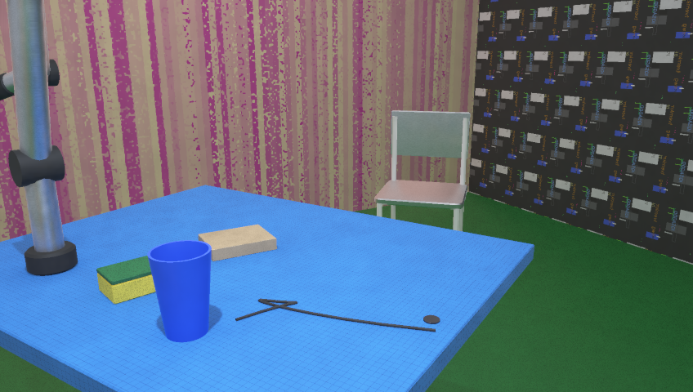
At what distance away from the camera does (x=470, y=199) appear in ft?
14.269

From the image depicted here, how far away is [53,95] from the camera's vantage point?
9.576ft

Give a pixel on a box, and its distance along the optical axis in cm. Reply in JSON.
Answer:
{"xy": [239, 242], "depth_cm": 93.3}

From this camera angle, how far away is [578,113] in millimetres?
3544

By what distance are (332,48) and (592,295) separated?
87.24 inches

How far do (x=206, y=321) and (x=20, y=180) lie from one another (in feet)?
1.275

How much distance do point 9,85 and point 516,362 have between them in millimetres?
1893

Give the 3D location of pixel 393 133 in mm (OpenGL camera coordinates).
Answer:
(258, 343, -2974)

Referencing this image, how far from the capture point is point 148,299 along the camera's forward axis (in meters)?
0.770

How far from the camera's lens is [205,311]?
0.664 metres

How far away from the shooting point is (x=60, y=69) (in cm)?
290.7

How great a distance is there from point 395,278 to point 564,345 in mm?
1680

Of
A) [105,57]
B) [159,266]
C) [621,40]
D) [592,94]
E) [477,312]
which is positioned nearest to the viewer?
[159,266]

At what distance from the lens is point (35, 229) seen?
0.844 metres

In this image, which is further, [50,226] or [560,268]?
[560,268]

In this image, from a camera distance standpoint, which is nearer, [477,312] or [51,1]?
[477,312]

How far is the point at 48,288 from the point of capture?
806mm

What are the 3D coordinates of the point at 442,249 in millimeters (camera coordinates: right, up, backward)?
(169, -94, -954)
